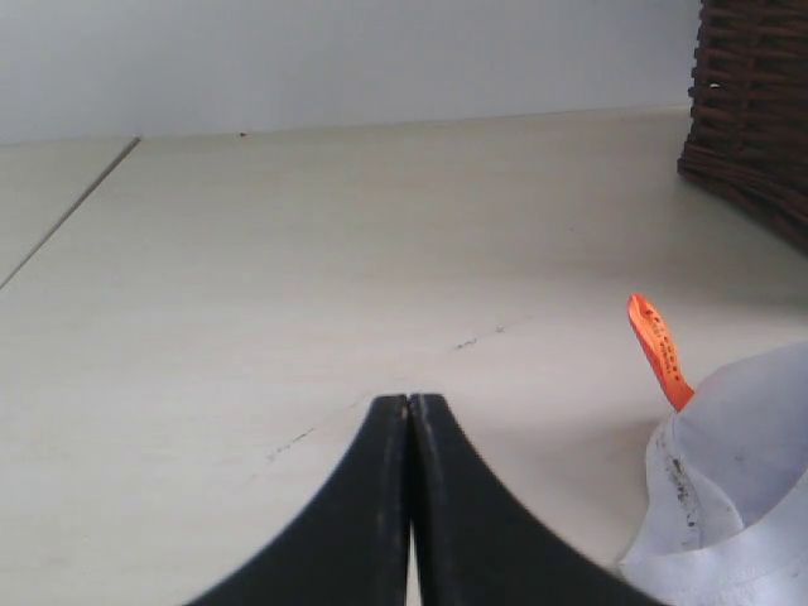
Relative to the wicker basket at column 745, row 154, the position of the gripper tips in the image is lower.
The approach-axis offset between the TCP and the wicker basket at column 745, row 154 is 34.4cm.
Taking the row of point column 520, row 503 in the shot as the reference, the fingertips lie above it.
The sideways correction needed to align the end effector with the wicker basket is 24.1cm to the right.
